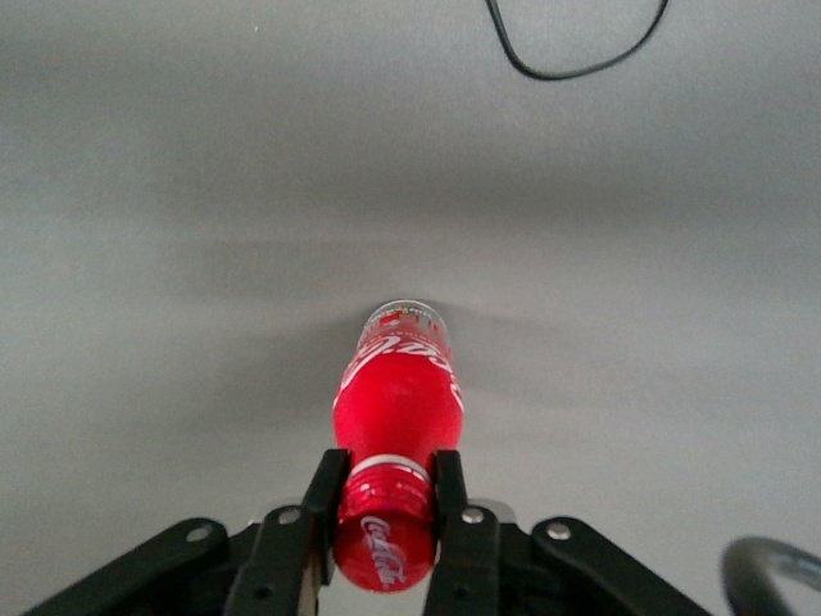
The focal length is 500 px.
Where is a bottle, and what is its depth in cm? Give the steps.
Location: (398, 404)
Opposite edges: (340, 446), (454, 446)
Apparent size = 454 - 340 = 114 px
Actual size ≈ 3.8 cm
Depth = focal length * actual size / apparent size = 500 * 3.8 / 114 = 16.7 cm
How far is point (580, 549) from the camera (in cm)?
9.5
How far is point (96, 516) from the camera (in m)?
0.324
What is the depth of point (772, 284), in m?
0.298
